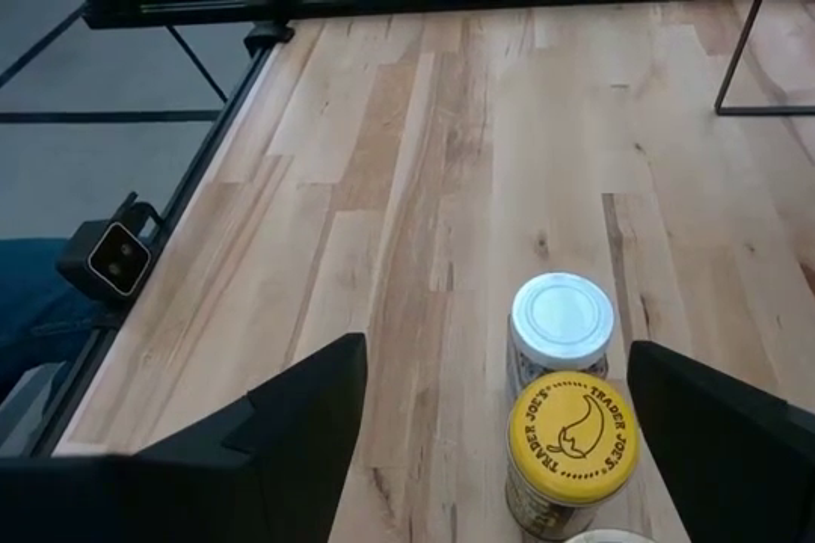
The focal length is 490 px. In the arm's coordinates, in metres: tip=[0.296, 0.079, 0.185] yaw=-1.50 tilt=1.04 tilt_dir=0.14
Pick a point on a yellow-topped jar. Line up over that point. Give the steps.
Yellow-topped jar: at (574, 430)
Where the gripper would land: (512, 534)
Error right in the image ≈ 0.025 m
Error up in the image ≈ 0.014 m
Image right, in the arm's axes = (cos(yaw), sin(yaw)) = (cos(-1.50), sin(-1.50)) = (0.071, -0.997)
Image up, in the arm's axes = (-sin(yaw), cos(yaw)) = (0.997, 0.071)
Move = error right × image right + error up × image up = 0.025 × (0.071, -0.997) + 0.014 × (0.997, 0.071) = (0.016, -0.024) m
Target = tip + move = (0.296, 0.079) + (0.016, -0.024) = (0.312, 0.055) m
Distance to move = √(0.016² + (-0.024)²) = 0.029 m
Lined up already (within 0.02 m)? 0.029 ≥ 0.02, so no
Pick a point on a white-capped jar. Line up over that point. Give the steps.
White-capped jar: at (562, 326)
Where the gripper would land: (512, 534)
Error right in the image ≈ 0.026 m
Error up in the image ≈ 0.061 m
Image right, in the arm's axes = (cos(yaw), sin(yaw)) = (cos(-1.50), sin(-1.50)) = (0.071, -0.997)
Image up, in the arm's axes = (-sin(yaw), cos(yaw)) = (0.997, 0.071)
Move = error right × image right + error up × image up = 0.026 × (0.071, -0.997) + 0.061 × (0.997, 0.071) = (0.063, -0.022) m
Target = tip + move = (0.296, 0.079) + (0.063, -0.022) = (0.359, 0.057) m
Distance to move = √(0.063² + (-0.022)²) = 0.067 m
Lined up already (within 0.02 m)? 0.067 ≥ 0.02, so no
